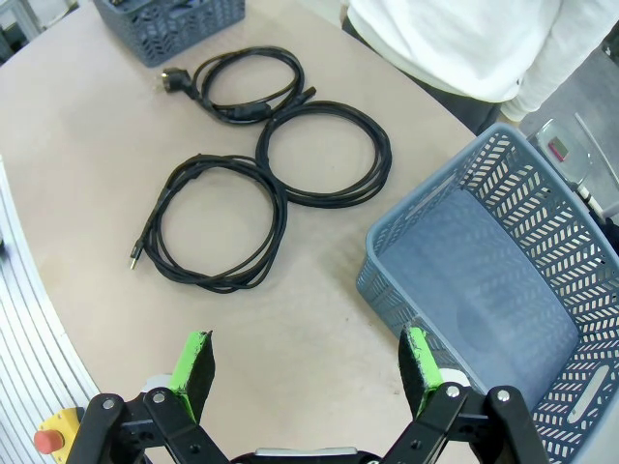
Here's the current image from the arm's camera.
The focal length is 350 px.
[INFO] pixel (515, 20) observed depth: 0.34 m
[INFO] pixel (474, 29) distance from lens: 0.38 m
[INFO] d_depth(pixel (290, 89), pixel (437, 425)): 0.39 m
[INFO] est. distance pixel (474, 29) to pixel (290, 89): 0.28 m
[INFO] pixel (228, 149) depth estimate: 0.43 m
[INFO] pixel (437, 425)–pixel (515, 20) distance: 0.50 m
